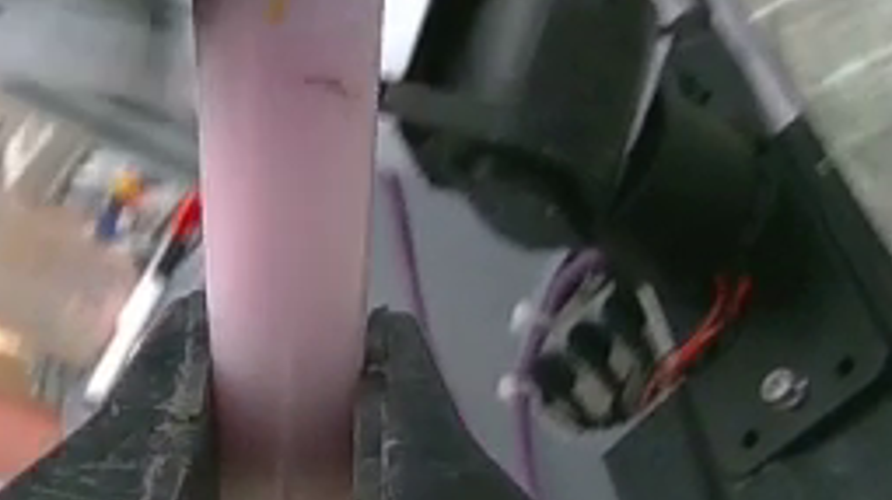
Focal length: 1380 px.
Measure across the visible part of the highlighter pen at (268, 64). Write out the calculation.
True size ≈ 1.4 cm
Edges: (197, 64), (379, 64)
Apparent size = 379 − 197 = 182 px
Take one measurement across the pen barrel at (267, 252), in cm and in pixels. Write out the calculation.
True size ≈ 1.4 cm
Edges: (204, 249), (368, 259)
Apparent size = √((368 − 204)² + (259 − 249)²) = 164 px
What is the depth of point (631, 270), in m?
0.492
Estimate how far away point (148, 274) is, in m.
0.904
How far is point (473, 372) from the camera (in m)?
0.588
